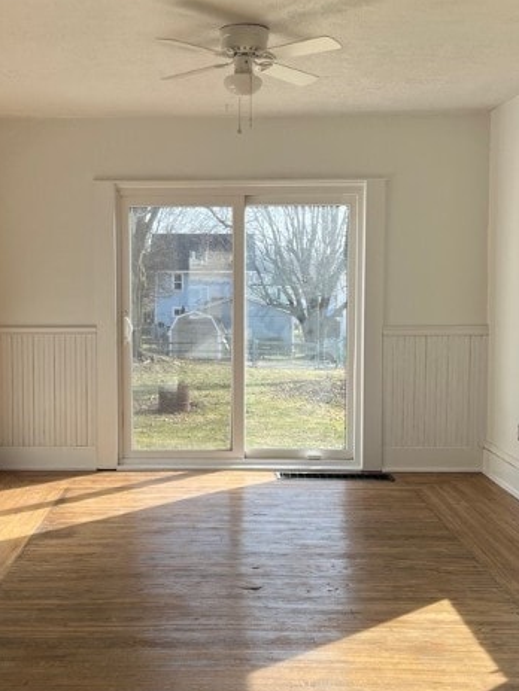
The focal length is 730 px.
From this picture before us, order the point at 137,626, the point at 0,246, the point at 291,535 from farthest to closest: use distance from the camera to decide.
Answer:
the point at 0,246 → the point at 291,535 → the point at 137,626

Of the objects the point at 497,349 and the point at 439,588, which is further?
the point at 497,349

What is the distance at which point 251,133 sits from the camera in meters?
5.24

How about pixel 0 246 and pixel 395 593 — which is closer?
pixel 395 593

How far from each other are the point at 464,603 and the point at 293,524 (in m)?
1.21

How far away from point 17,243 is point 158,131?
51.5 inches

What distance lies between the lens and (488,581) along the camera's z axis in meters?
3.43

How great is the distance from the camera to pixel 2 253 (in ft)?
17.1

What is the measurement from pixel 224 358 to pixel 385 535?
1.94 m

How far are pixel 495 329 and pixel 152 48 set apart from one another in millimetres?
3083

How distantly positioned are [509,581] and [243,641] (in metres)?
1.37

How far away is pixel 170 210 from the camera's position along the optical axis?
17.6 ft

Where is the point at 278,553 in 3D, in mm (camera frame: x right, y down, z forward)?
(91, 1051, 3708)

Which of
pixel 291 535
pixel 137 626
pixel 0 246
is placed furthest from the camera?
pixel 0 246

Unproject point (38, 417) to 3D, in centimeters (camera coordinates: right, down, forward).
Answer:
(-163, 53, 530)

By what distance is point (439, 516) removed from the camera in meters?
4.39

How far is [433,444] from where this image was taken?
548 centimetres

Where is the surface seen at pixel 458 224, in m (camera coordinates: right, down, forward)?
(1.43, -0.88, 5.38)

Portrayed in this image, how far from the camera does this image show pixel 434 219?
5.37m

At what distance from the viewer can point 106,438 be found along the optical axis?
5321 mm

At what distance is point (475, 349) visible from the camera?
5.44 metres

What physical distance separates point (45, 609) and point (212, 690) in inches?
36.2

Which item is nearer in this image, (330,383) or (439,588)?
(439,588)
